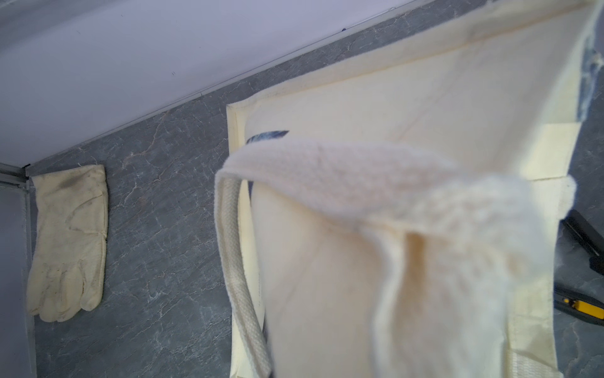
**Question:** distance from camera to point x=216, y=280?
**Answer:** It's roughly 0.353 m from the lens.

**Question:** i need the depth for point x=94, y=135
**Answer:** 0.436 m, roughly.

**Question:** I want to know how far point x=115, y=133 is from the camera.
**Answer:** About 0.434 m.

**Question:** How far is point x=216, y=280 away from point x=138, y=79?
**Answer:** About 0.366 m.

